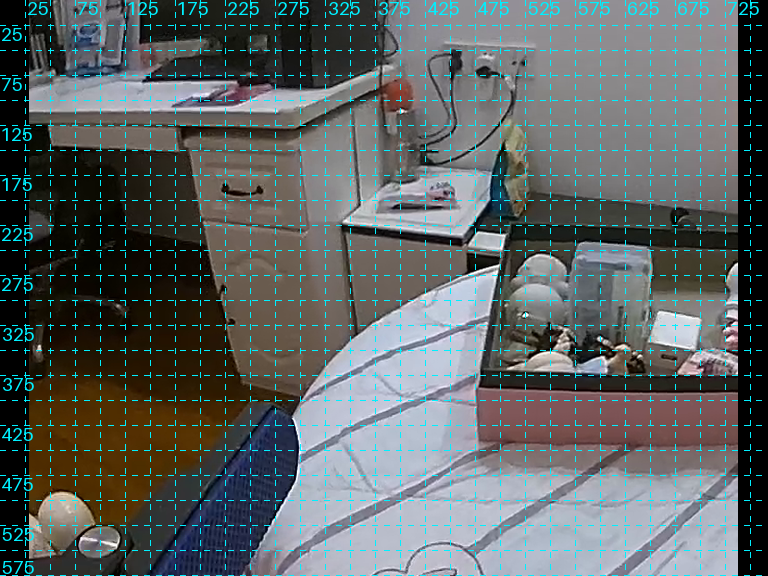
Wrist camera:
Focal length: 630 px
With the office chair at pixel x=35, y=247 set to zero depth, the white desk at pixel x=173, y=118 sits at -29 centimetres.
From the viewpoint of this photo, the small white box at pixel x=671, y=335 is 45 centimetres away.
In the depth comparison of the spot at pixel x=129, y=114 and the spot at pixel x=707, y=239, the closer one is the spot at pixel x=707, y=239.
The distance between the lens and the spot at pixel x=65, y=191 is 172 centimetres.
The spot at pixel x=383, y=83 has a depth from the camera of 154 centimetres.
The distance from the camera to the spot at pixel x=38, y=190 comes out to 166 centimetres.
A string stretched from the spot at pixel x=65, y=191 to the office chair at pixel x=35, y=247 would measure 20 centimetres.
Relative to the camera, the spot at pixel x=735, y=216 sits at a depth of 139 centimetres.
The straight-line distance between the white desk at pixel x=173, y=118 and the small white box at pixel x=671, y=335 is 120 centimetres.
